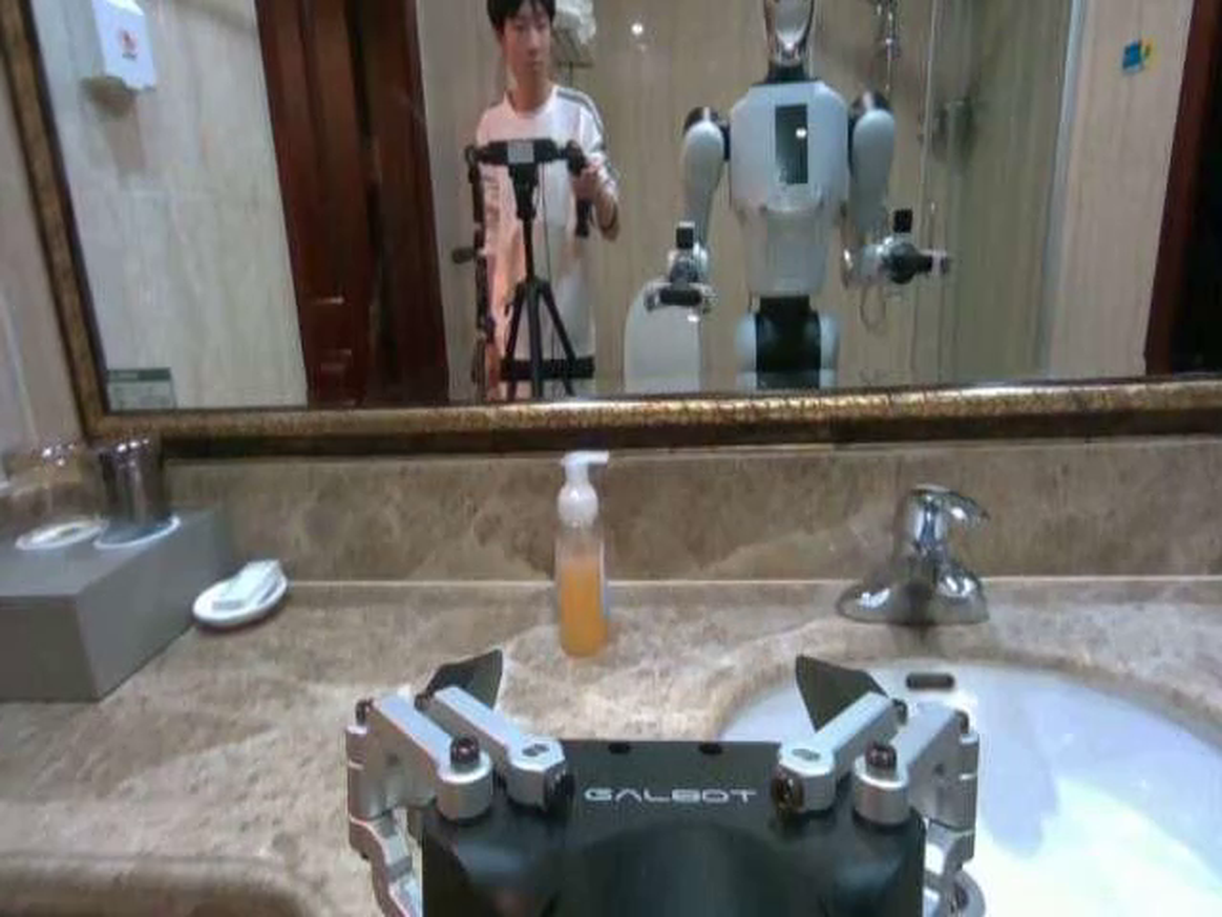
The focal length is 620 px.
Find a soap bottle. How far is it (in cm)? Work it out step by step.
Pixel: (579, 539)
Edge pixels: (556, 554), (602, 555)
Apparent size = sqrt((602 - 556)**2 + (555 - 554)**2) = 46 px
Real size ~ 5.1 cm
Depth = focal length * real size / apparent size = 620 * 5.1 / 46 = 68.7 cm
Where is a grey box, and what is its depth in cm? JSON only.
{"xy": [86, 612], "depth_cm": 64.6}
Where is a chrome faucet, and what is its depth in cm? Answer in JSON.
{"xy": [913, 574], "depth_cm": 66.8}
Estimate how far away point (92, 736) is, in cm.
61.1
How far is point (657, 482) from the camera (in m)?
0.785
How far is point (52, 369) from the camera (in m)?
0.829
